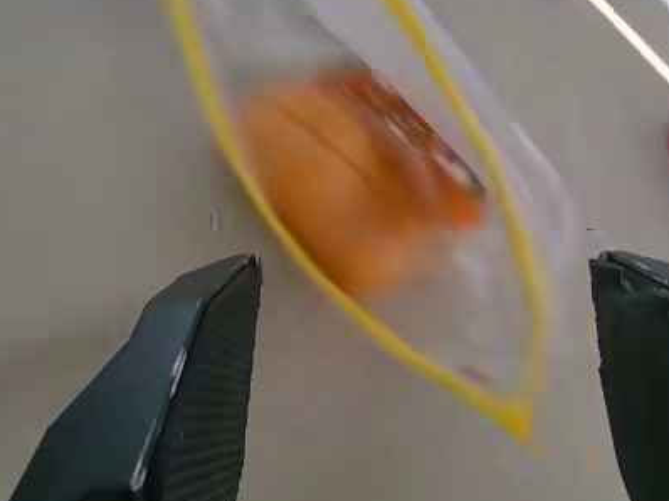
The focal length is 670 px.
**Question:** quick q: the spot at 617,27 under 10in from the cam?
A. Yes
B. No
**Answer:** B. No

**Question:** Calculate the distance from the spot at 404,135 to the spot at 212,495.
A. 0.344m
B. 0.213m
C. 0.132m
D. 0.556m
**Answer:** C. 0.132m

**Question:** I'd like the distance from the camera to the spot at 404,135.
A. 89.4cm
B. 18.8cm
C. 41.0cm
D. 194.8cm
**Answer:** B. 18.8cm

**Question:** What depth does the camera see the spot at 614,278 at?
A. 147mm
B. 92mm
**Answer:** B. 92mm

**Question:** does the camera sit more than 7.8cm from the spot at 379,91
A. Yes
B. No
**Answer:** A. Yes

